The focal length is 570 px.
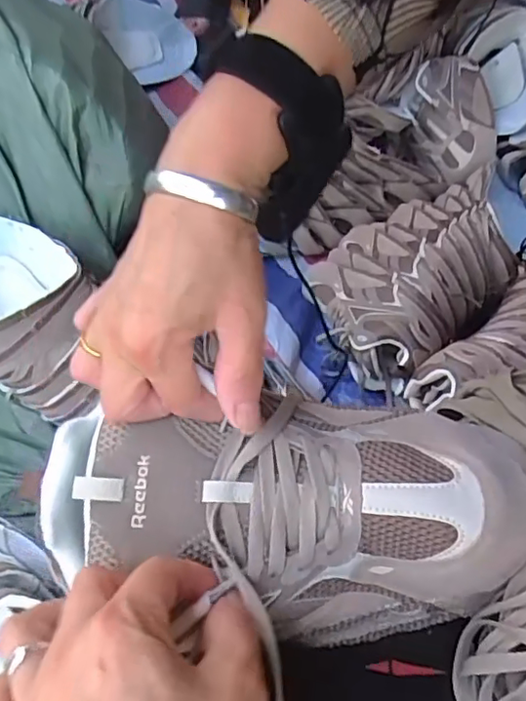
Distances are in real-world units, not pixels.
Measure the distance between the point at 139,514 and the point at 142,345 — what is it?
85 mm

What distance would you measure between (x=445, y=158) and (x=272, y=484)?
3.184 ft

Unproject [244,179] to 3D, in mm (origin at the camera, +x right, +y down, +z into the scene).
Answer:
(-8, -75, 248)

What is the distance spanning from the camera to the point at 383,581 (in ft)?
0.96

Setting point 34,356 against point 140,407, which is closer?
point 140,407

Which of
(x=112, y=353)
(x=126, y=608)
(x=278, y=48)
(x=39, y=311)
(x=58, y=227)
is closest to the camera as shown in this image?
(x=126, y=608)

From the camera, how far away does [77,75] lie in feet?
2.63

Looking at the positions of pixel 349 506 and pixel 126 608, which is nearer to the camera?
pixel 126 608

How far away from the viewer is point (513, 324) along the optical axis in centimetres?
75.8

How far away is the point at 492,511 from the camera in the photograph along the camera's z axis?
0.878ft

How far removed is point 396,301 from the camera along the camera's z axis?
790 mm

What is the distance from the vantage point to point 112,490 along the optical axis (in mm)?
275

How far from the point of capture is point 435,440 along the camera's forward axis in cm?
29.7

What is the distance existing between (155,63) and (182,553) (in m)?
1.37

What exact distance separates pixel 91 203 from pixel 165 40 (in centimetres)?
76.4

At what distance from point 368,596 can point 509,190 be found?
932 mm

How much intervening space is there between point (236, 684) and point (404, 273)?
0.70 meters

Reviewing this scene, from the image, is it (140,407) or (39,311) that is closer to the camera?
(140,407)

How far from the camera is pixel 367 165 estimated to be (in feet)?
3.24

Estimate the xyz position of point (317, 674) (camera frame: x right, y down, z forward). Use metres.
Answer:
(0.032, 0.191, 0.334)

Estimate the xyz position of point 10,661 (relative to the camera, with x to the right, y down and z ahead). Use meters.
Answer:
(-0.095, 0.117, 0.213)

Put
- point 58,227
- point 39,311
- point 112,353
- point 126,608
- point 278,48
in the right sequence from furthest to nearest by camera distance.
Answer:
1. point 58,227
2. point 39,311
3. point 112,353
4. point 278,48
5. point 126,608

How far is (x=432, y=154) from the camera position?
1096 mm
